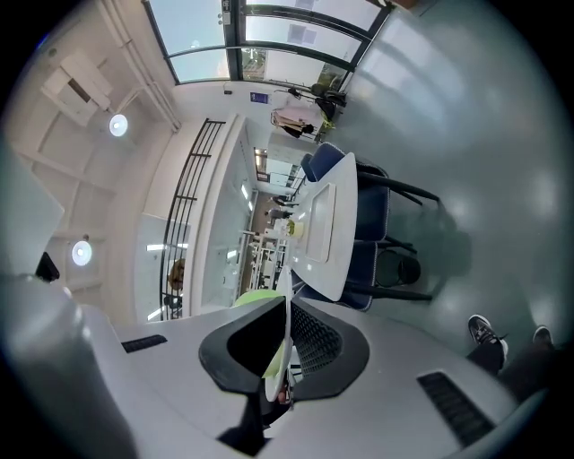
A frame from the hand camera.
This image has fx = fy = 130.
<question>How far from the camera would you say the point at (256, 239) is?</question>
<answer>Roughly 128.8 in.</answer>
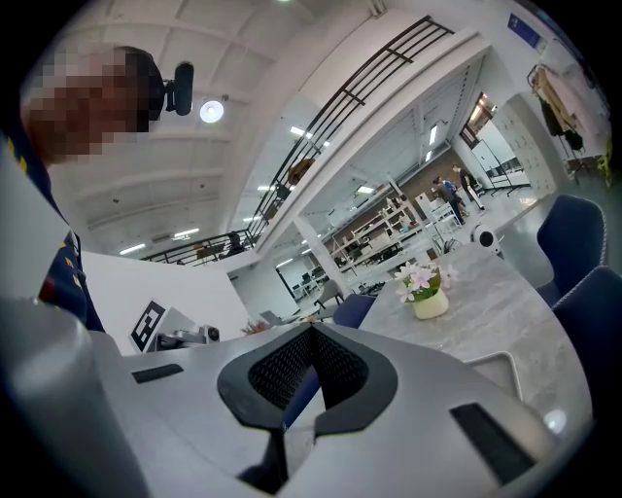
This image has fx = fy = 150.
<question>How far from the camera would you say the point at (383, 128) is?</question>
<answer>Roughly 72.5 in.</answer>
